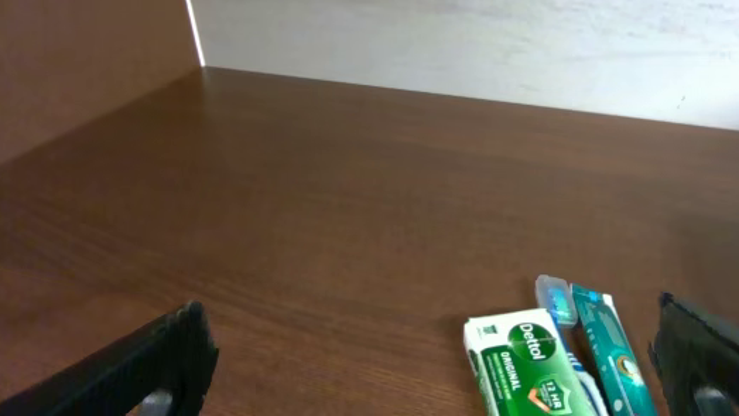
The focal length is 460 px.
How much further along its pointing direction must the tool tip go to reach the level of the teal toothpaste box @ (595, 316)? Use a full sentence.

In the gripper's forward direction, the gap from the tips to the teal toothpaste box @ (595, 316) measures 152 millimetres.

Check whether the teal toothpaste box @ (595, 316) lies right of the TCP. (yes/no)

yes

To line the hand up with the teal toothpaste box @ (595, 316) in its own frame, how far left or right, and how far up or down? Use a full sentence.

The alignment correction needed for the teal toothpaste box @ (595, 316) in the gripper's own frame is 102 millimetres right and 148 millimetres down.

